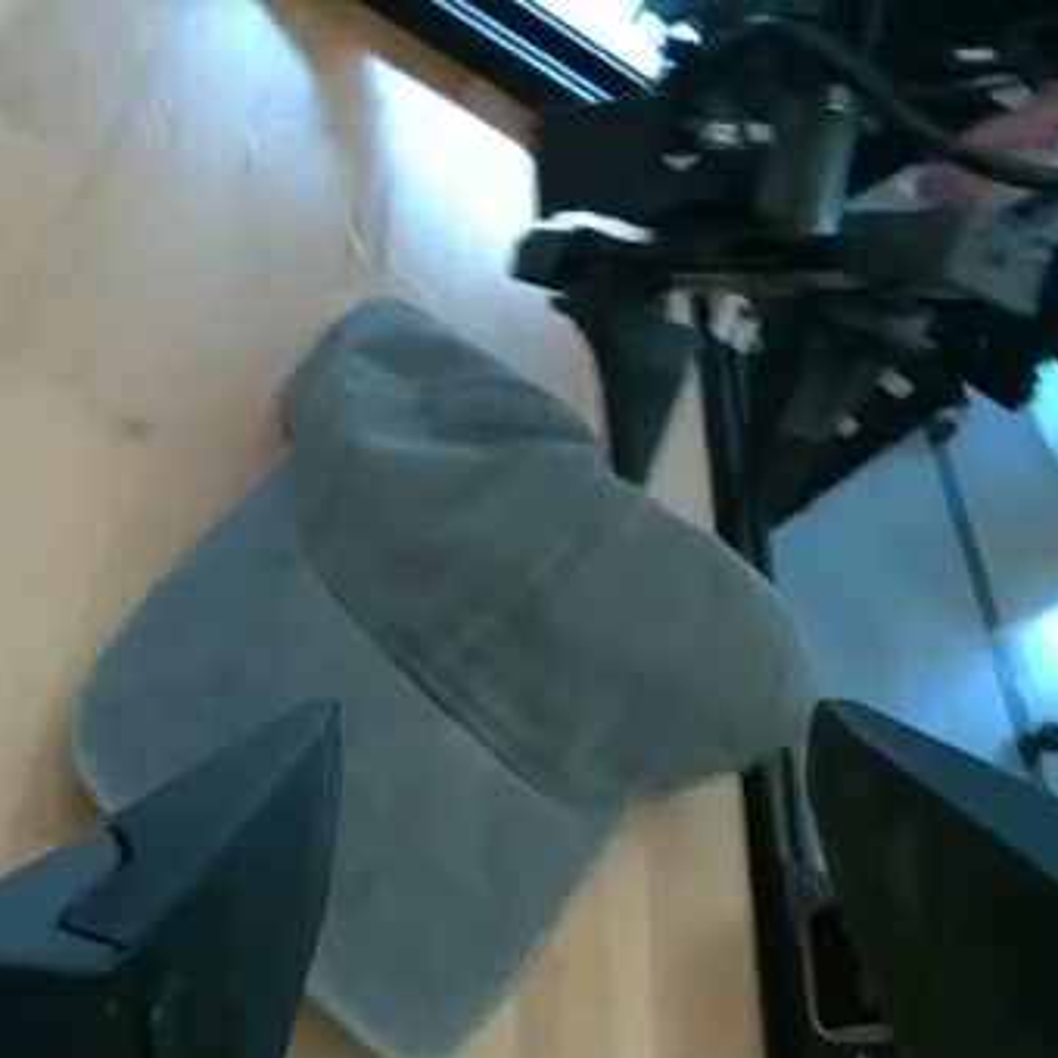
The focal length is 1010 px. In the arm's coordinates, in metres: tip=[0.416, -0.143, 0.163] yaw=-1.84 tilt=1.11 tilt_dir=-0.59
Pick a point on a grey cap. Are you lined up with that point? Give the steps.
Grey cap: pixel (446, 667)
Going straight down, the gripper lands at: (95, 1043)
Error right in the image ≈ 0.052 m
Error up in the image ≈ 0.084 m
Image right, in the arm's axes = (cos(yaw), sin(yaw)) = (cos(-1.84), sin(-1.84)) = (-0.266, -0.964)
Image up, in the arm's axes = (-sin(yaw), cos(yaw)) = (0.964, -0.266)
Move = error right × image right + error up × image up = 0.052 × (-0.266, -0.964) + 0.084 × (0.964, -0.266) = (0.067, -0.072) m
Target = tip + move = (0.416, -0.143) + (0.067, -0.072) = (0.483, -0.215) m
Length of the move = √(0.067² + (-0.072)²) = 0.098 m
Lined up (within 0.02 m)? 0.098 ≥ 0.02, so no
